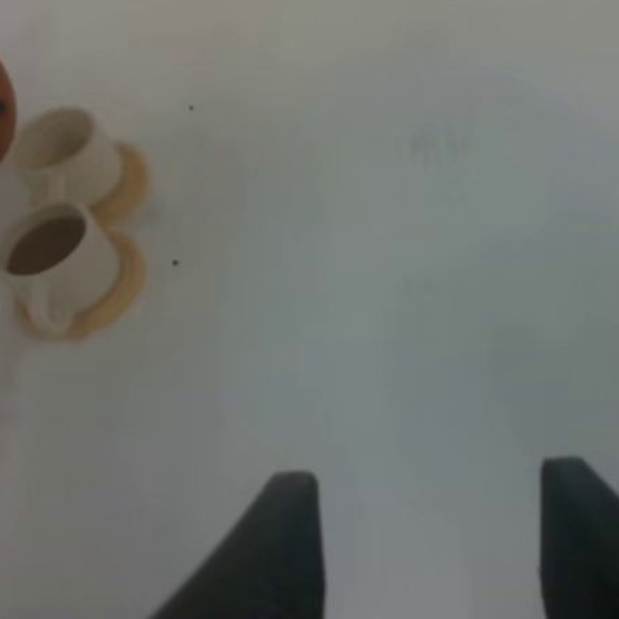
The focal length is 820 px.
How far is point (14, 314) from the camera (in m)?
0.50
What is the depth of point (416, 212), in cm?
49.2
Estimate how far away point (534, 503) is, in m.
0.38
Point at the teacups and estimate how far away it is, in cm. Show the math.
Pixel: (55, 254)
Endpoints: (23, 218), (91, 306)
Span in the image = √((91 − 23)² + (306 − 218)²) = 111 px
Actual span ≈ 6.4 cm
Depth = focal length × actual span / span in the image = 820 × 6.4 / 111 = 47.3 cm
